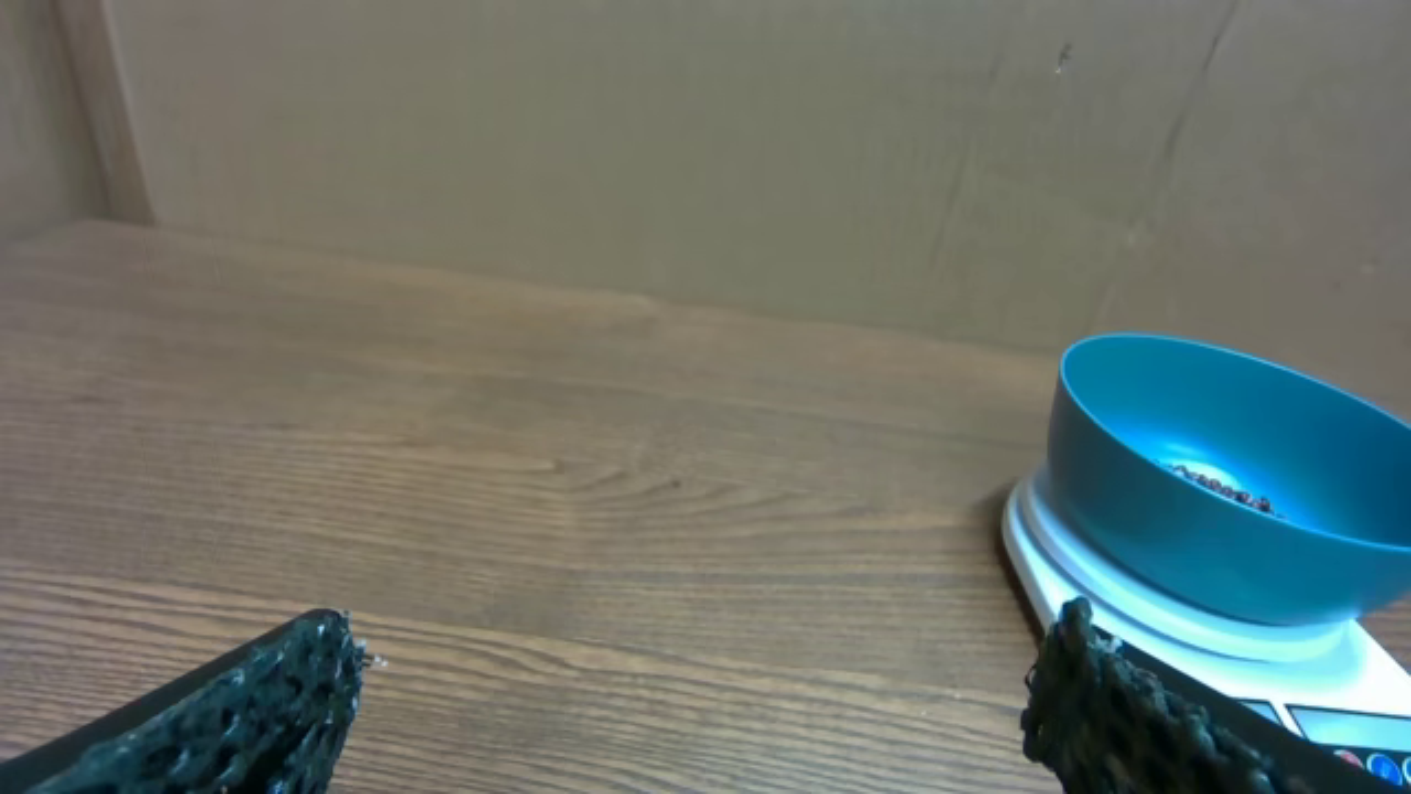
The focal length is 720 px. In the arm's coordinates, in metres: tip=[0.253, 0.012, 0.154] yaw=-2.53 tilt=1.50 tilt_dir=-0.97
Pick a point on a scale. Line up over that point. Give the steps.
Scale: at (1315, 676)
Going straight down, the gripper lands: below the picture
Gap right in the picture ≈ 0.277 m
Gap up in the picture ≈ 0.136 m
Picture right, in the arm's axes = (cos(yaw), sin(yaw)) = (cos(-2.53), sin(-2.53)) = (-0.819, -0.574)
Picture up, in the arm's axes = (-sin(yaw), cos(yaw)) = (0.574, -0.819)
Move = gap right × picture right + gap up × picture up = 0.277 × (-0.819, -0.574) + 0.136 × (0.574, -0.819) = (-0.149, -0.270) m
Target = tip + move = (0.253, 0.012) + (-0.149, -0.270) = (0.104, -0.258) m
Length of the move = √((-0.149)² + (-0.270)²) = 0.308 m
Lined up already (within 0.02 m)? 0.308 ≥ 0.02, so no
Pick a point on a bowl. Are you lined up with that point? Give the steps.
Bowl: at (1169, 400)
Going straight down, the gripper lands: below the picture
Gap right in the picture ≈ 0.270 m
Gap up in the picture ≈ 0.277 m
Picture right, in the arm's axes = (cos(yaw), sin(yaw)) = (cos(-2.53), sin(-2.53)) = (-0.819, -0.574)
Picture up, in the arm's axes = (-sin(yaw), cos(yaw)) = (0.574, -0.819)
Move = gap right × picture right + gap up × picture up = 0.270 × (-0.819, -0.574) + 0.277 × (0.574, -0.819) = (-0.062, -0.382) m
Target = tip + move = (0.253, 0.012) + (-0.062, -0.382) = (0.191, -0.370) m
Length of the move = √((-0.062)² + (-0.382)²) = 0.387 m
Lined up (within 0.02 m)? 0.387 ≥ 0.02, so no
